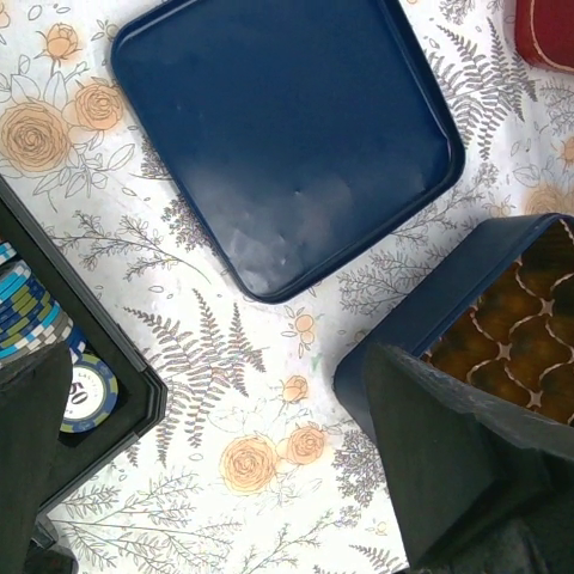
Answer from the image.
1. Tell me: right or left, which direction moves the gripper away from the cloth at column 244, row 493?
left
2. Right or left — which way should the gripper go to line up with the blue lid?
right
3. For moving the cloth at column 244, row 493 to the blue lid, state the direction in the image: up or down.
up
